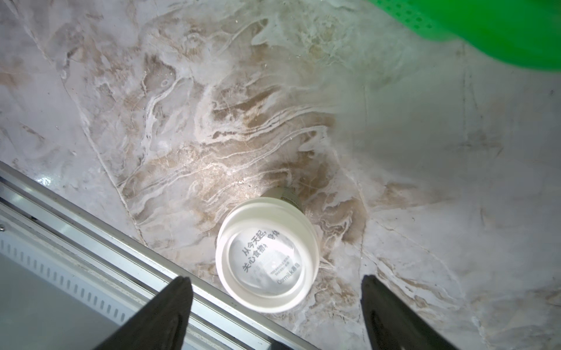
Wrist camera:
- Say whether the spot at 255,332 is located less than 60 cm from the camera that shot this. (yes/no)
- yes
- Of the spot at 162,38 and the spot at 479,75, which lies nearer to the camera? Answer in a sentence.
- The spot at 479,75 is nearer the lens.
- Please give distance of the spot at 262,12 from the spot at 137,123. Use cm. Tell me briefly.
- ~15.8 cm
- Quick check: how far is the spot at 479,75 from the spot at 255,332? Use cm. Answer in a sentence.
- My estimate is 32.3 cm.
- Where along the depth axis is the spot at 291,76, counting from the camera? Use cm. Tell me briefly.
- Approximately 16.8 cm.
